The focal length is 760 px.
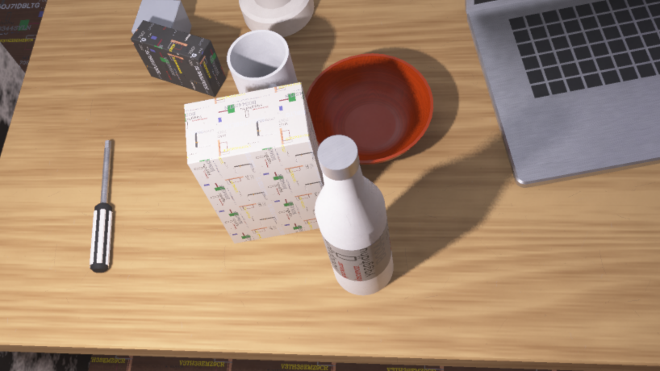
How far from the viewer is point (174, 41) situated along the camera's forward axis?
844 millimetres

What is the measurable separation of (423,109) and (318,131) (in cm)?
11.5

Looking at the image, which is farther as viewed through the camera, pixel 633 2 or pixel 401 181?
pixel 633 2

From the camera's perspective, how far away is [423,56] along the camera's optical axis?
882 millimetres

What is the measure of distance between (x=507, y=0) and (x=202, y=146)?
0.429 m

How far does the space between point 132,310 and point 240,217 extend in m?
0.153

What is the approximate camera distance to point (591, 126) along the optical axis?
80.0 cm

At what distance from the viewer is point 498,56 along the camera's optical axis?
0.855m

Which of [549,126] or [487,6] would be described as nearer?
[549,126]

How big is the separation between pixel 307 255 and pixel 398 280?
97 mm

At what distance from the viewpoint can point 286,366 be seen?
144.2cm

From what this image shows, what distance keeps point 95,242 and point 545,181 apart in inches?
18.55

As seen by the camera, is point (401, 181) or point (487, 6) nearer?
point (401, 181)

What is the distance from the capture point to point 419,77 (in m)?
0.819

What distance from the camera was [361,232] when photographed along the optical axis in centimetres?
63.2

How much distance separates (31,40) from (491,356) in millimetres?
1586

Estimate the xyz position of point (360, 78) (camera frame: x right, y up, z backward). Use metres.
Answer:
(0.034, 0.120, -0.855)

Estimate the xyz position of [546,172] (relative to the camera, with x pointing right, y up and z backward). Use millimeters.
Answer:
(221, 14, -781)

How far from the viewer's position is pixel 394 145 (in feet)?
2.709

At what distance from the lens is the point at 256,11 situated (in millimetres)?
900

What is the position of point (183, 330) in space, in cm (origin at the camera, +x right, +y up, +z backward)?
(-14.7, -14.5, -76.3)
